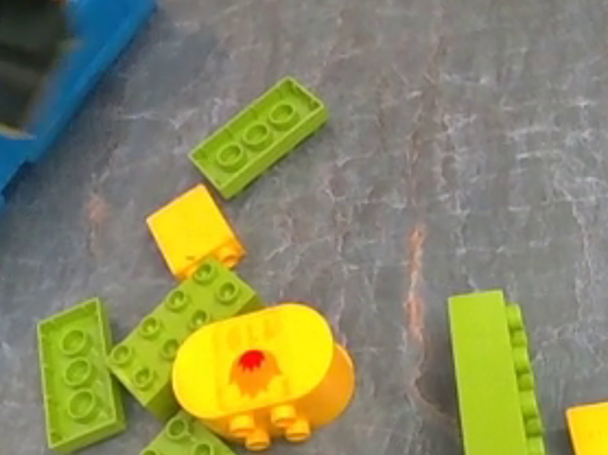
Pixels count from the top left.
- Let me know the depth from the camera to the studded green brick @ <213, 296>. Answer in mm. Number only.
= 357
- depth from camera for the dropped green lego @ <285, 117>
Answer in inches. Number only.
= 16.3
